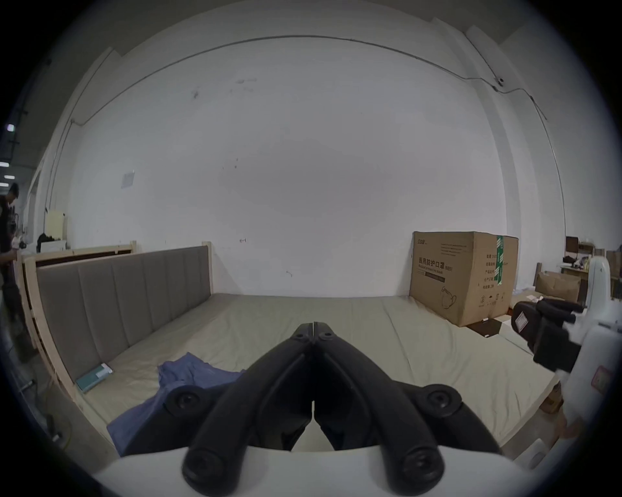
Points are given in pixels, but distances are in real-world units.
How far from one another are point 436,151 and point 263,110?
1473 mm

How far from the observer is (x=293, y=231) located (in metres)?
1.24

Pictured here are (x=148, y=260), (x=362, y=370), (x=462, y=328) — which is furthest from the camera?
(x=462, y=328)

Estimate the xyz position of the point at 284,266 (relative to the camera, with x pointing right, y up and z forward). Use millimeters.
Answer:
(-185, -117, 1256)

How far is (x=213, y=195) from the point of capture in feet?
3.95

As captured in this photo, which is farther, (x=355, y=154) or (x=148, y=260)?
(x=355, y=154)

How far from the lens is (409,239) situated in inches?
49.88

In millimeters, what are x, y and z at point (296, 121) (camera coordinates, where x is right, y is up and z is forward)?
(-108, 968, 1175)

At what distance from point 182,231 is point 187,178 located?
43.2 centimetres

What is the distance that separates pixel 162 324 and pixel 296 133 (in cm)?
145.5

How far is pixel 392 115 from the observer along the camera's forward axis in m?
1.18

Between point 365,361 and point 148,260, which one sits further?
point 148,260

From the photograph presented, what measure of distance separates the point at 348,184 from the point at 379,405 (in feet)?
4.28

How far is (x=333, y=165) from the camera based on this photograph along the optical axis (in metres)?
1.21

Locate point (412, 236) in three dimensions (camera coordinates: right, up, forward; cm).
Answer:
(77.2, 10.0, 126.6)

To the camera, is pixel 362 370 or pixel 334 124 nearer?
pixel 362 370

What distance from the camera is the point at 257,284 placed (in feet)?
4.13

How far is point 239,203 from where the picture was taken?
121.5 centimetres

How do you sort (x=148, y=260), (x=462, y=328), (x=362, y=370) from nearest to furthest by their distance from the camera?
(x=362, y=370) < (x=148, y=260) < (x=462, y=328)

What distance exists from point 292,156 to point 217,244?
0.83m

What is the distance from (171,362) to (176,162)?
1504 mm

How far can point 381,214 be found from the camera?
124.6 centimetres

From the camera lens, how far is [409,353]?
562 millimetres
